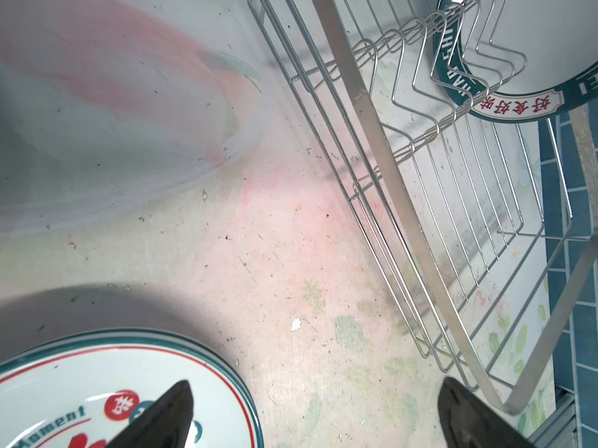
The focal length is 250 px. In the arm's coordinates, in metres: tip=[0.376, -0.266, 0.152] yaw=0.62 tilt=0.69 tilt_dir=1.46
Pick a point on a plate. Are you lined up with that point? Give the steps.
Plate: at (70, 391)
Going straight down, the gripper lands at: (232, 313)
Offset right in the image: about -0.098 m
Offset up in the image: about -0.027 m
Image right, in the arm's axes = (cos(yaw), sin(yaw)) = (cos(0.62), sin(0.62)) = (0.814, 0.581)
Image up, in the arm's axes = (-sin(yaw), cos(yaw)) = (-0.581, 0.814)
Move = offset right * image right + offset up * image up = -0.098 * (0.814, 0.581) + (-0.027) * (-0.581, 0.814) = (-0.064, -0.079) m
New position = tip + move = (0.376, -0.266) + (-0.064, -0.079) = (0.312, -0.345) m
Distance to move = sqrt((-0.064)^2 + (-0.079)^2) = 0.102 m
Lined up (within 0.02 m)? 0.102 >= 0.02, so no
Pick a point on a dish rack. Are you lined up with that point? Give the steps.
Dish rack: at (427, 176)
Going straight down, the gripper lands at: (232, 313)
Offset right in the image: about 0.247 m
Offset up in the image: about 0.142 m
Image right, in the arm's axes = (cos(yaw), sin(yaw)) = (cos(0.62), sin(0.62)) = (0.814, 0.581)
Image up, in the arm's axes = (-sin(yaw), cos(yaw)) = (-0.581, 0.814)
Move = offset right * image right + offset up * image up = 0.247 * (0.814, 0.581) + 0.142 * (-0.581, 0.814) = (0.119, 0.259) m
New position = tip + move = (0.376, -0.266) + (0.119, 0.259) = (0.495, -0.007) m
Distance to move = sqrt(0.119^2 + 0.259^2) = 0.285 m
Lined up (within 0.02 m)? 0.285 >= 0.02, so no
